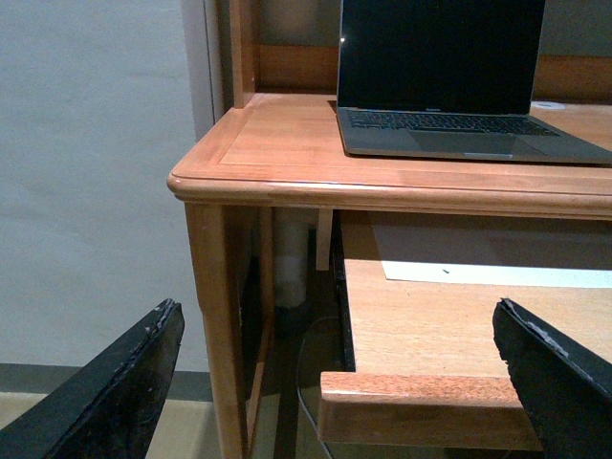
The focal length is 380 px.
**How far is point (557, 190) from where the picture was taken? I need it in mm. Answer in a sentence.**
In this image, the depth of point (557, 190) is roughly 356 millimeters.

**So how far is point (557, 190) from point (89, 383)? I need it in mm. Answer in a sentence.**
In the real scene, point (557, 190) and point (89, 383) are separated by 404 millimeters, point to point.

**From the camera's viewpoint, is point (248, 82) closer in than point (298, 298)? Yes or no?**
yes

**Where along the depth axis is point (520, 54), counting from the camera? I need it in mm. Answer in a sentence.**
Point (520, 54) is at a depth of 575 millimeters.

**What's nearer the camera in this picture, point (153, 90) or point (89, 383)? Answer in a sentence.**
Comparing point (153, 90) with point (89, 383), the nearer to the camera is point (89, 383).

**Say the depth of point (387, 383). I need it in mm. Answer in a sentence.**
Measured from the camera, point (387, 383) is 232 millimeters away.

